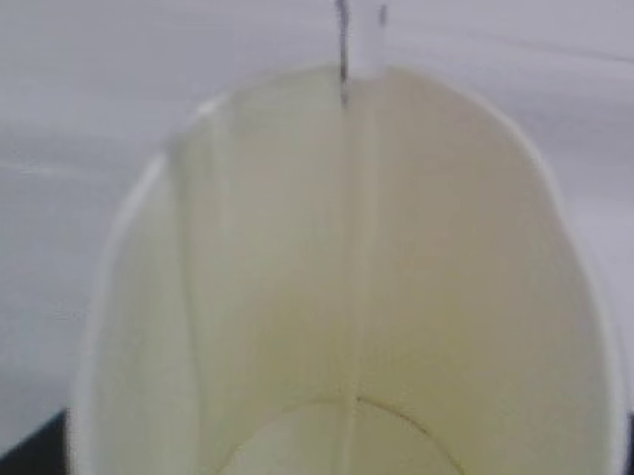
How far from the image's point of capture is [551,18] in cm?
42.3

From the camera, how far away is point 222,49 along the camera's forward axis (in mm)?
363

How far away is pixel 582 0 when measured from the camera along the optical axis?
44.4cm

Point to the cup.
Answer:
[351, 444]

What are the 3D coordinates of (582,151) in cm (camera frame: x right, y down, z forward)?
(11.9, -3.9, 32.6)

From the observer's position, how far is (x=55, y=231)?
0.851 ft

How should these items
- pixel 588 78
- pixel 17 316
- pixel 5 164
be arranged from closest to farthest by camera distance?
pixel 17 316 < pixel 5 164 < pixel 588 78

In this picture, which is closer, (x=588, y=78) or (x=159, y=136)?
(x=159, y=136)

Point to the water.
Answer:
(357, 70)

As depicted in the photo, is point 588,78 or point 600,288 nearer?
point 600,288

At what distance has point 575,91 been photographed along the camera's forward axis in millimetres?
364

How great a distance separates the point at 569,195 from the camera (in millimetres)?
301

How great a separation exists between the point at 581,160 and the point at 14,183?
0.234 m

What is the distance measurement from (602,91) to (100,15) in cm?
26.1

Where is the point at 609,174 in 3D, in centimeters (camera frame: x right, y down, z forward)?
(12.6, -2.7, 31.4)

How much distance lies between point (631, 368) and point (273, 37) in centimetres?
23.6

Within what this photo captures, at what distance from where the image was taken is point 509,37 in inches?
15.78

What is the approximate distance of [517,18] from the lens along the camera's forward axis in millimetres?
419
